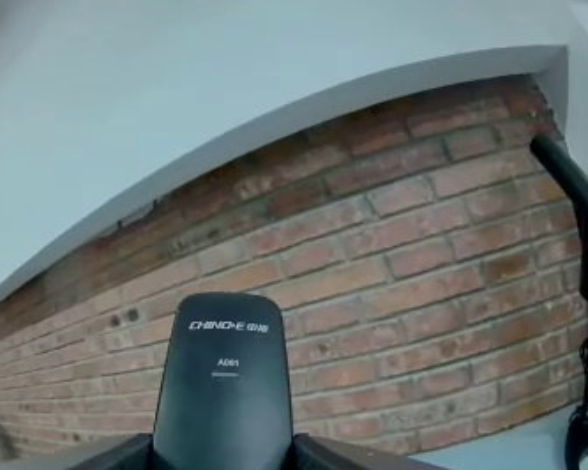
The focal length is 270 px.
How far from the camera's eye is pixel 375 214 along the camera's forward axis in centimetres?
51.1

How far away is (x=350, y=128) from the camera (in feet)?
1.759

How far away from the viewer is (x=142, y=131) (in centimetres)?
45.1

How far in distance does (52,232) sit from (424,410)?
2.964 ft

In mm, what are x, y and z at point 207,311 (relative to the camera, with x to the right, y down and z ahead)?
(-38, 34, 110)

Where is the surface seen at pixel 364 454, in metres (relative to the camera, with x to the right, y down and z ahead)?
(0.029, 0.073, 0.074)

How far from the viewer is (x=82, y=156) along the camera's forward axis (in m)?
0.473

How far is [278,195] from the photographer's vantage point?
540mm

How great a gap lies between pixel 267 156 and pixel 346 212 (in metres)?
0.193

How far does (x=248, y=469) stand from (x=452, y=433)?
0.577m

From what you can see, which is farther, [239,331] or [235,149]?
[235,149]

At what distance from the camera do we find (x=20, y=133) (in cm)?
53.9

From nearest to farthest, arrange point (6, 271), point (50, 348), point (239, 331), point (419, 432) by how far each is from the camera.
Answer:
point (239, 331), point (419, 432), point (6, 271), point (50, 348)

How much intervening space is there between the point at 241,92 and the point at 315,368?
512 millimetres

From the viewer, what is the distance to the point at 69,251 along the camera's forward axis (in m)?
0.557

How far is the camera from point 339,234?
0.515 m

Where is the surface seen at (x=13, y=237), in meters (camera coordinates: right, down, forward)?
(-0.770, -0.044, 0.499)

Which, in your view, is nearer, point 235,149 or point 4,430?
point 235,149

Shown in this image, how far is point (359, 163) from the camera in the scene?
527 millimetres

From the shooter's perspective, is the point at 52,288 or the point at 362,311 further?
the point at 52,288

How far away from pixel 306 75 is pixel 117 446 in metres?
0.488

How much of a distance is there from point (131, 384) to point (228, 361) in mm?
675

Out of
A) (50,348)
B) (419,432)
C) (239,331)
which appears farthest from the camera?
(50,348)
